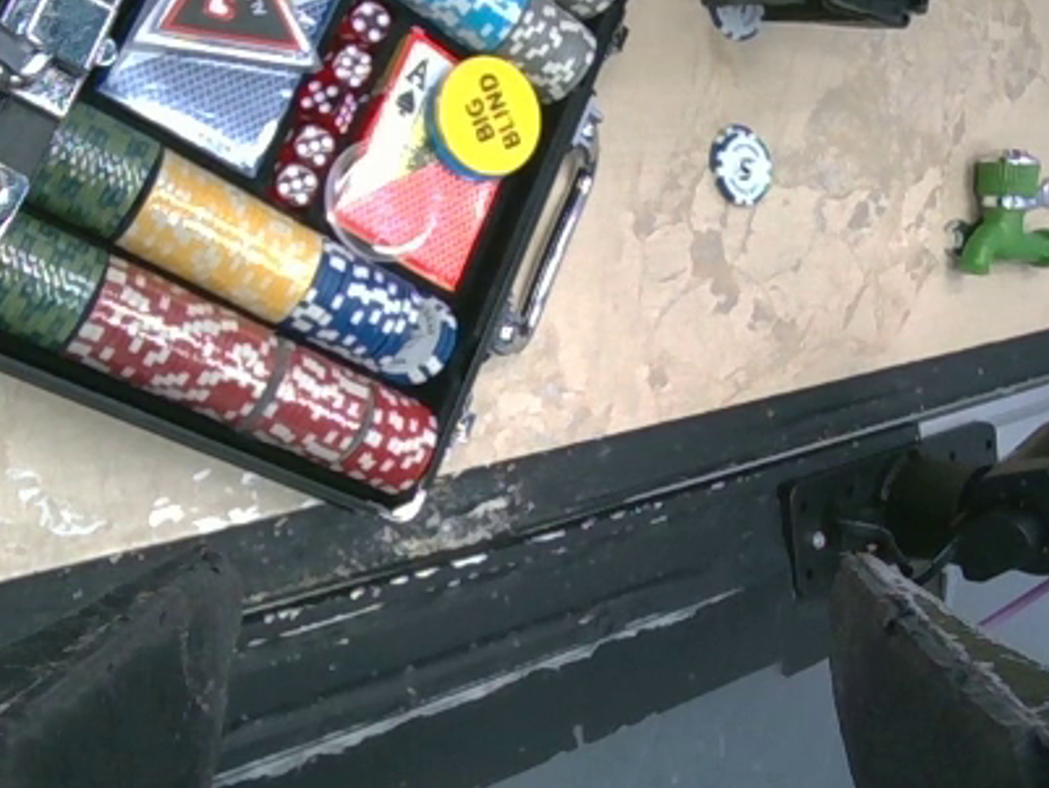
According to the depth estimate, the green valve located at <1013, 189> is seventy-four centimetres from the camera.
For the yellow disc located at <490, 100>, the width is five centimetres.
